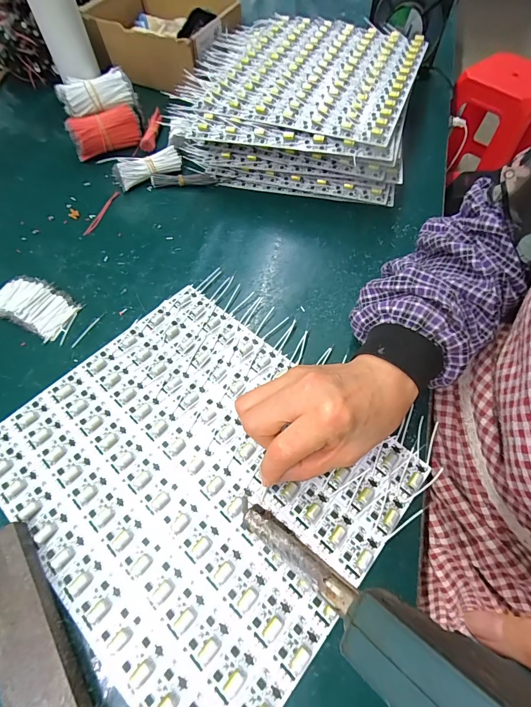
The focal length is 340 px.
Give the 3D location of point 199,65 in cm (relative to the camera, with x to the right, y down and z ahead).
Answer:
(-9.5, -41.2, 48.1)

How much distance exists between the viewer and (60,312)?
1.131 ft

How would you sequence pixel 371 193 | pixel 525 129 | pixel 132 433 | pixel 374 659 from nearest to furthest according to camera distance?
pixel 374 659 < pixel 132 433 < pixel 371 193 < pixel 525 129

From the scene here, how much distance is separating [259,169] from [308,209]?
8.3cm

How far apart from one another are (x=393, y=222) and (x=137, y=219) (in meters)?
0.323

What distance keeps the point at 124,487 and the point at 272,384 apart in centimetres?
14.3

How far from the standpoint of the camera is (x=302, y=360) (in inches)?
12.45

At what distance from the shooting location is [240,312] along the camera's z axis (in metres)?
0.349

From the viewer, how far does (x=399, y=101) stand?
0.411 m

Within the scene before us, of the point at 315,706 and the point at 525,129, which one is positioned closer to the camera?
the point at 315,706

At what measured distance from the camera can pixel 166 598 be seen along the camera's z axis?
22.3 centimetres

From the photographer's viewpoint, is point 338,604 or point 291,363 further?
point 291,363

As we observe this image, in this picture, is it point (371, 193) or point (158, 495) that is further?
point (371, 193)

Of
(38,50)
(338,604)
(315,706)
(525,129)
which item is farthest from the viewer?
(525,129)

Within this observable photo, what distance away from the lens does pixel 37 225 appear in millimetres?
420

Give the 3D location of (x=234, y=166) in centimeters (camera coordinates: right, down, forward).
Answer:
(-4.0, -24.7, 44.4)

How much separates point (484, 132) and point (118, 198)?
161.3 centimetres

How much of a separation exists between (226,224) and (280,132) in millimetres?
120

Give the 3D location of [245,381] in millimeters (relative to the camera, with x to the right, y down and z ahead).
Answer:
(-18, 26, 305)

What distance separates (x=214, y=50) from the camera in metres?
0.508

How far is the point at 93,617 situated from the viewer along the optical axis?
0.218 m

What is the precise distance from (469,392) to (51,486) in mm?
372

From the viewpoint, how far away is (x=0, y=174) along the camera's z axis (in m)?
0.479
